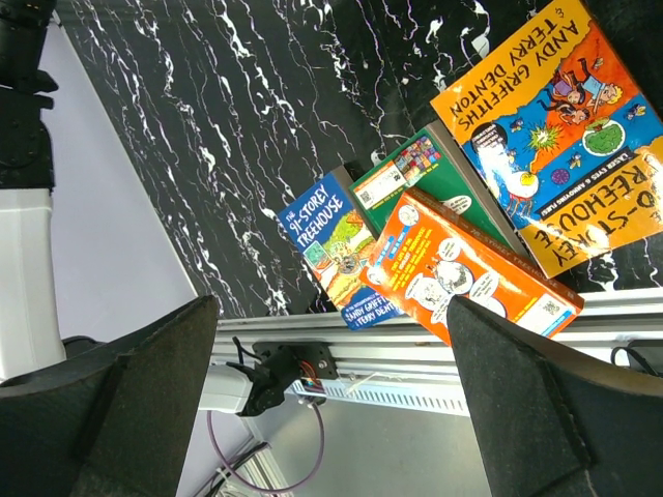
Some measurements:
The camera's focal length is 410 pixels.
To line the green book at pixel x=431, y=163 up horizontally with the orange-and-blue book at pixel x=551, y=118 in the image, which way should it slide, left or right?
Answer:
Right.
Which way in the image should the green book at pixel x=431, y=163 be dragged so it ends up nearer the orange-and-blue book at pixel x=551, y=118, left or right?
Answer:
Right.
